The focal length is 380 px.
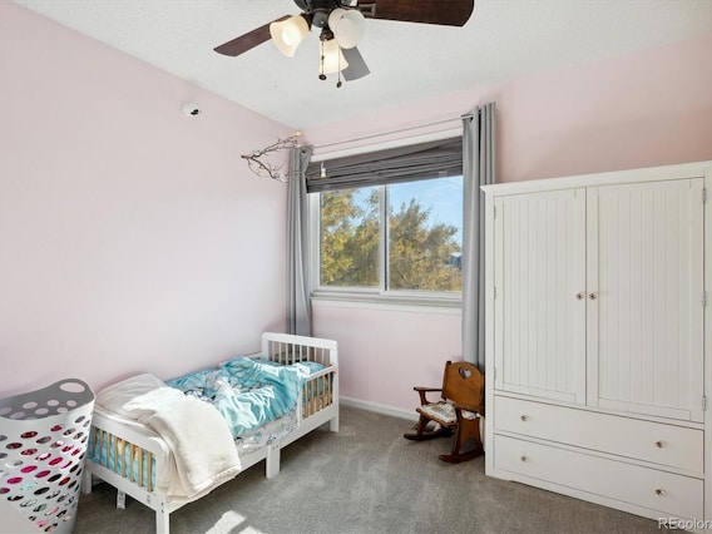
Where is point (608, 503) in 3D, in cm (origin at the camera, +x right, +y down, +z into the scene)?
(133, 125, 205)

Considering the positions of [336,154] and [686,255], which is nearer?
[686,255]

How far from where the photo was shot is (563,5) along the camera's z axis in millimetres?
1930

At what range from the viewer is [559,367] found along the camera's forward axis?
2.17 m

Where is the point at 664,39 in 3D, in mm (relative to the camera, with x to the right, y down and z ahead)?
(1776, -1312, 2260)

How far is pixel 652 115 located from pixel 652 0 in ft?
2.23

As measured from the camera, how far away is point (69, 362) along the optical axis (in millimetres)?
1997

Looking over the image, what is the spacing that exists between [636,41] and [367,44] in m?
1.56

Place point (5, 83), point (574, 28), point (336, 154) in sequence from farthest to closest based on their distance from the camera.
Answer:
point (336, 154) → point (574, 28) → point (5, 83)

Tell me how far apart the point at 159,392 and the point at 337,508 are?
1.15m

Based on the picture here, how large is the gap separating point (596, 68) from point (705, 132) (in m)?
0.72

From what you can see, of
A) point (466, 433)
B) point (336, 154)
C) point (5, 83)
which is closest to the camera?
point (5, 83)

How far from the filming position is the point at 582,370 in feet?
6.92

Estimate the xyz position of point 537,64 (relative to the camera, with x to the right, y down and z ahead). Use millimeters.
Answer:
(1174, -1318, 2513)

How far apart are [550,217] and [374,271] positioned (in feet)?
5.25

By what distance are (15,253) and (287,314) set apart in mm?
2093

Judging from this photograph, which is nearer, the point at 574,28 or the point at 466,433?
the point at 574,28

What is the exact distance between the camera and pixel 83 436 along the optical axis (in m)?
1.67

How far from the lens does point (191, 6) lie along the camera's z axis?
1.85 meters

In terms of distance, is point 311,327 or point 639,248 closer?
point 639,248

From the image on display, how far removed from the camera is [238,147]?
120 inches

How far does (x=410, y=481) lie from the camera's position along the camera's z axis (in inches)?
88.6

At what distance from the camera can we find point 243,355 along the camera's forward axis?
3.09 metres
